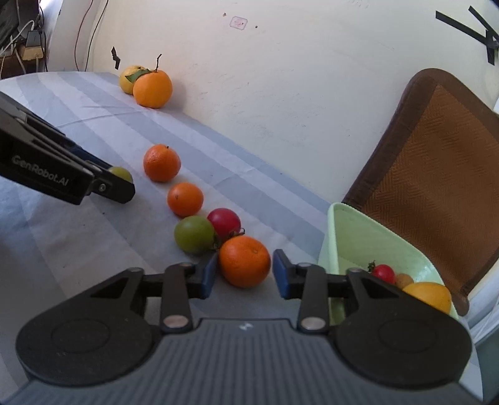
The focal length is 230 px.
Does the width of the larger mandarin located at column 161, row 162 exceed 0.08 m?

No

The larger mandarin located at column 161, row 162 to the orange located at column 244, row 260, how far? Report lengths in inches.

roughly 4.9 in

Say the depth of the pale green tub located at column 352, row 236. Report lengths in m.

0.233 m, roughly.

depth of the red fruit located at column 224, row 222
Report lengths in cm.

18.1 cm from the camera.

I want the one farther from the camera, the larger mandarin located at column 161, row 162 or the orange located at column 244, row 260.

It's the larger mandarin.

